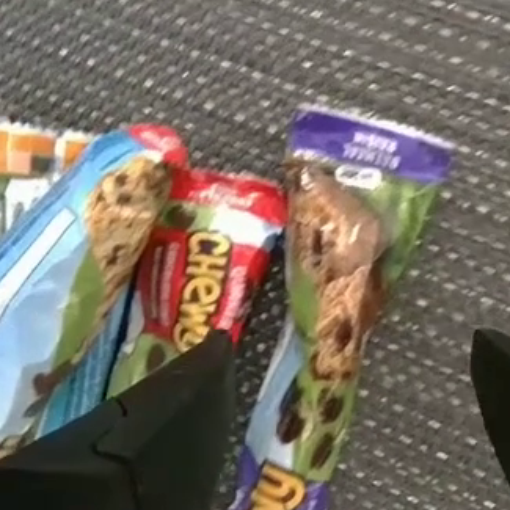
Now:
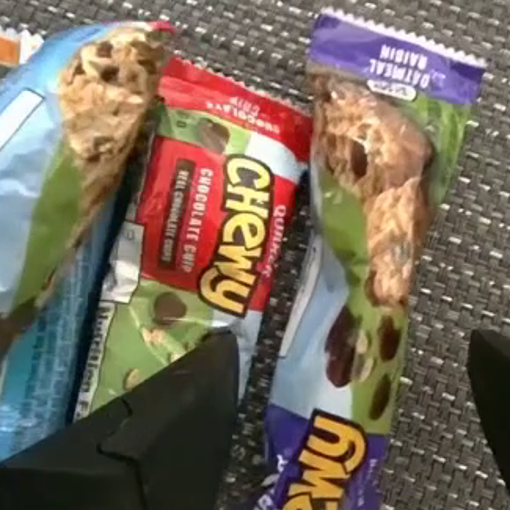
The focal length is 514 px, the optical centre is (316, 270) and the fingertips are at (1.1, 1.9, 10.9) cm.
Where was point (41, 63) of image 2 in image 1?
[75, 185]
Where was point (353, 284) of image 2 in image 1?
[303, 359]
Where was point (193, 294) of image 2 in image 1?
[170, 344]
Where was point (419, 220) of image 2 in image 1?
[368, 302]
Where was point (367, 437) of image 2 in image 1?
[307, 483]
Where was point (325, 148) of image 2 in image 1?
[293, 233]
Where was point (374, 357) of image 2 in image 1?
[314, 421]
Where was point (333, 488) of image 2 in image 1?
out of view
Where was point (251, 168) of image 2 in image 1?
[214, 239]
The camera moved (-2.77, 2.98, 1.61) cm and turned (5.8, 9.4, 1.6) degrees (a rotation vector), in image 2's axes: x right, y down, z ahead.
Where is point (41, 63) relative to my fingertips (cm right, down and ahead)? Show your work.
In image 1: (75, 185)
Lens distortion: small
With the camera's turn undone = (75, 185) rotated by (-5.8, -9.4, -1.6) degrees = (-36, 241)
Disparity in y = 241 − 63 = 178 px
Pixels from centre = 241 − 270 = -29 px
Depth = (focal length × move down − pixels from centre × move ahead) ÷ disparity = (514 × 2.98 − (-29) × 1.61) ÷ 178 = (1531.72 − (-46.69)) ÷ 178 = 1578.41 ÷ 178 = 8.9 cm
Right of the camera = (x − centre x) × depth ÷ focal length = (41 − 316) × 8.9 ÷ 514 = -4.8 cm
Down from the camera = (y − centre y) × depth ÷ focal length = (63 − 270) × 8.9 ÷ 514 = -3.6 cm
Offset = (right, down, depth) − fingertips = (-4.8, -3.6, 8.9) − (1.1, 1.9, 10.9) = (-5.9, -5.5, -2.0) cm
Between the fingers? no
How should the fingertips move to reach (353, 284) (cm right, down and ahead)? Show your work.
In image 1: (303, 359)
Lens distortion: small
With the camera's turn undone = (303, 359) rotated by (-5.8, -9.4, -1.6) degrees = (219, 417)
Disparity in x = 219 − 353 = -134 px
Pixels from centre = 219 − 316 = -97 px
Depth = (focal length × move right − pixels from centre × move ahead) ÷ disparity = (514 × (-2.77) − (-97) × 1.61) ÷ (-134) = (-1423.78 − (-156.17)) ÷ (-134) = -1267.61 ÷ (-134) = 9.5 cm
Right of the camera = (x − centre x) × depth ÷ focal length = (353 − 316) × 9.5 ÷ 514 = 0.7 cm
Down from the camera = (y − centre y) × depth ÷ focal length = (284 − 270) × 9.5 ÷ 514 = 0.3 cm
Offset = (right, down, depth) − fingertips = (0.7, 0.3, 9.5) − (1.1, 1.9, 10.9) = (-0.4, -1.6, -1.4) cm
Between the fingers? no
